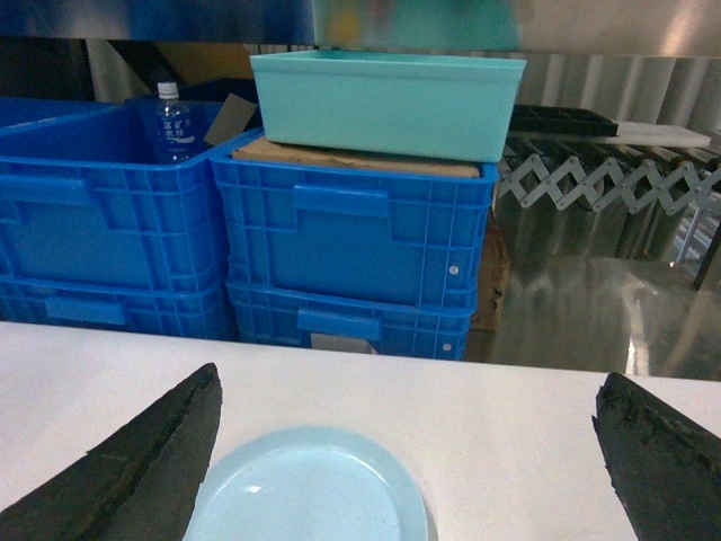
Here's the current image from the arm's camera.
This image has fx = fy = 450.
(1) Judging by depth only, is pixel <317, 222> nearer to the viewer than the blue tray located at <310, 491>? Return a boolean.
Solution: False
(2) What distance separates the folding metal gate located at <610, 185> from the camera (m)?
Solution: About 1.347 meters.
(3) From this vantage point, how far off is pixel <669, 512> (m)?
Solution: About 0.078 meters.
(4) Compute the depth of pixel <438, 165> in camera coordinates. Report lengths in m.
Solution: About 0.532 meters.
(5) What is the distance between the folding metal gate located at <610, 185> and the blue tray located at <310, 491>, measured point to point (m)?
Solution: About 1.331 meters.
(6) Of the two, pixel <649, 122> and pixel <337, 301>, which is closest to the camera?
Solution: Pixel <337, 301>.
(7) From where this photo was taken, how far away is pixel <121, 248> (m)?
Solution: About 0.524 meters.
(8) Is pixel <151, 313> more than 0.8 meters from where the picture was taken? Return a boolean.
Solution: False
